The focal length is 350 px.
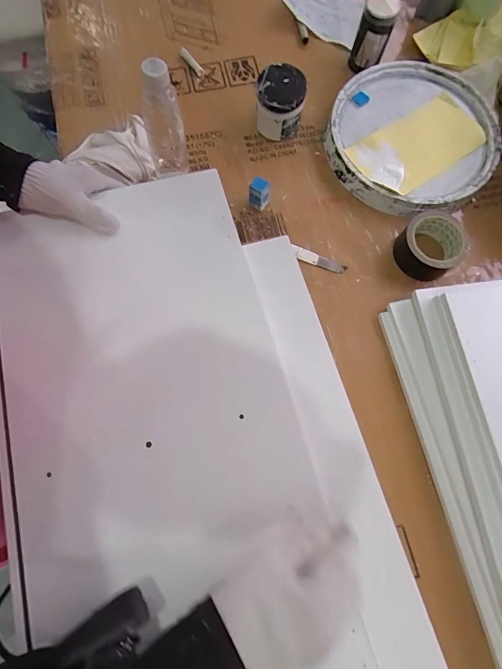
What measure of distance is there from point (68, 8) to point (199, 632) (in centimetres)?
102.8

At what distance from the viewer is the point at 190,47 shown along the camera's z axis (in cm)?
68.7

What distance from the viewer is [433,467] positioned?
50.0cm

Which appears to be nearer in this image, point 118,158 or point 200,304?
point 200,304

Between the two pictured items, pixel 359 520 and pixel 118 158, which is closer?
pixel 359 520

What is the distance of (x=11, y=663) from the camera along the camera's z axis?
0.268m

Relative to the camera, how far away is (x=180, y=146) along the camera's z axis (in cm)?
51.4

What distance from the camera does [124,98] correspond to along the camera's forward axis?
634mm

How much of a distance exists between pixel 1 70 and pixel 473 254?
1384 millimetres

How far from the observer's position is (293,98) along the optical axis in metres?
0.551

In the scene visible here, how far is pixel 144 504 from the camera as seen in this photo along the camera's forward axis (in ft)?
1.093

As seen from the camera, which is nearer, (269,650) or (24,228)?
(269,650)

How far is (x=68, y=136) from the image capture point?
632mm

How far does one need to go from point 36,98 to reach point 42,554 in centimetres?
130.6

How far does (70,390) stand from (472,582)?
555 millimetres

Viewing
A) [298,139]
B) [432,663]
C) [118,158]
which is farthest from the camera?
[298,139]

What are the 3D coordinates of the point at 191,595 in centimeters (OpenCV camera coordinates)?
(-5.2, 23.1, 30.9)

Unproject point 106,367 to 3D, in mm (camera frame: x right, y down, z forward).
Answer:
(-150, 34, 363)

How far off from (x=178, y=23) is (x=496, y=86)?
2.002 feet

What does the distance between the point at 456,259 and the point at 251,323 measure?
13.37 inches

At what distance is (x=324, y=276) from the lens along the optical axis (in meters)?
0.566

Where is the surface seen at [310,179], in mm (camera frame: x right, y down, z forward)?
(103, -267, 604)

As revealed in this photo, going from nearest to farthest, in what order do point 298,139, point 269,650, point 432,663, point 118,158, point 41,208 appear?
point 269,650 < point 432,663 < point 41,208 < point 118,158 < point 298,139
